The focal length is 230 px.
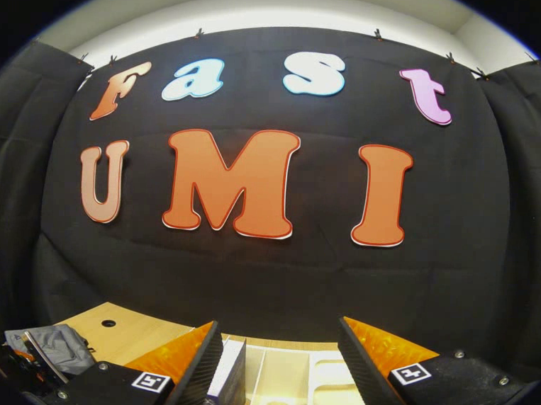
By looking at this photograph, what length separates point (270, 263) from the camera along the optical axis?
0.570m

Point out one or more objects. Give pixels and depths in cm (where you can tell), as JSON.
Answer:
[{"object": "black cloth wall", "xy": [269, 271], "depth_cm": 57.2}, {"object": "dark book", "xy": [230, 391]}, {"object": "schoolbag", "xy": [56, 345]}]

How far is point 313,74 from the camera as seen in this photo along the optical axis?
55.4 centimetres

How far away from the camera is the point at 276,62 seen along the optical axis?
56.9 cm

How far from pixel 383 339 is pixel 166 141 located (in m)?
0.687

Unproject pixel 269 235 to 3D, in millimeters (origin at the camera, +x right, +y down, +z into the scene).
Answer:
(-3, 93, 563)

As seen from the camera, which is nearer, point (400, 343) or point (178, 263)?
point (400, 343)

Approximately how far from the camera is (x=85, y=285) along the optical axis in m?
0.676

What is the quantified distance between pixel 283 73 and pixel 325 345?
3.028ft

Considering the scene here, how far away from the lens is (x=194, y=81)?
60.2cm

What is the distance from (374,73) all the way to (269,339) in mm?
989

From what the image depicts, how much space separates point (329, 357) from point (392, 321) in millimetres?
399

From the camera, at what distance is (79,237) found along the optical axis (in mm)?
663

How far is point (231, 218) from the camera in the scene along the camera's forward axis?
1.879 ft

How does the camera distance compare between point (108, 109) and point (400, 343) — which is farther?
point (108, 109)

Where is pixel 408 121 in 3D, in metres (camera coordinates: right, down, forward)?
(0.387, -0.275, 0.523)

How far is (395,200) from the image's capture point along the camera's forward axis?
0.528m
